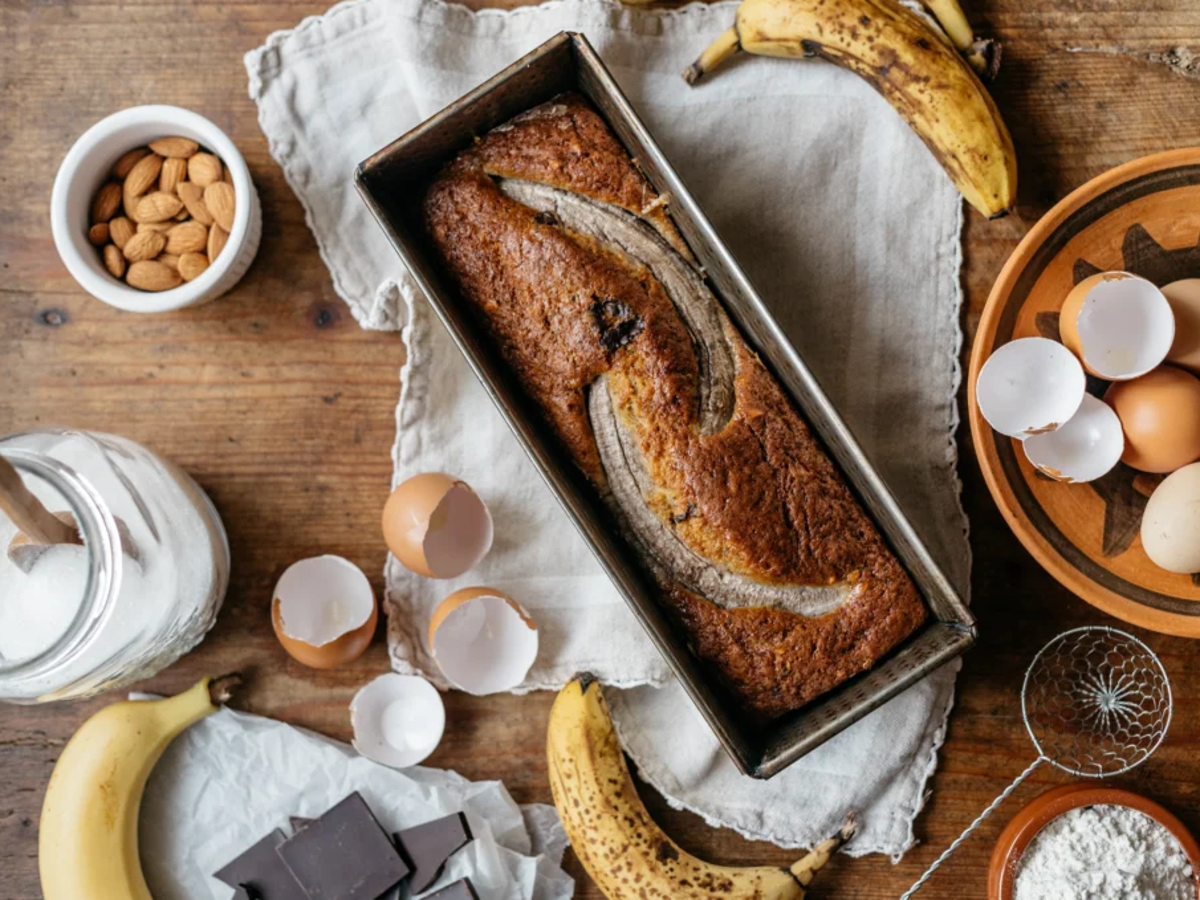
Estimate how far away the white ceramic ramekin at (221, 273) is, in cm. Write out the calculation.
Endpoints: (50, 211), (262, 212)
Physical size ≈ 10.0 cm
Size in pixels = √((262 - 50)² + (212 - 211)²) = 212 px
Focal length ≈ 1800 px
Distance = focal length × physical size / size in pixels = 1800 × 10.0 / 212 = 84.9 cm
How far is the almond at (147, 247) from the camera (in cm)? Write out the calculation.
Endpoints: (123, 247), (164, 246)
Physical size ≈ 2.0 cm
Size in pixels = √((164 - 123)² + (247 - 246)²) = 41 px
Distance = focal length × physical size / size in pixels = 1800 × 2.0 / 41 = 87.8 cm
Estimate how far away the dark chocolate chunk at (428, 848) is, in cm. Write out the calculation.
Endpoints: (403, 857), (472, 834)
Physical size ≈ 3.5 cm
Size in pixels = √((472 - 403)² + (857 - 834)²) = 73 px
Distance = focal length × physical size / size in pixels = 1800 × 3.5 / 73 = 86.3 cm
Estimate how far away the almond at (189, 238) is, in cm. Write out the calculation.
Endpoints: (167, 238), (207, 238)
Physical size ≈ 1.9 cm
Size in pixels = 207 - 167 = 40 px
Distance = focal length × physical size / size in pixels = 1800 × 1.9 / 40 = 85.5 cm
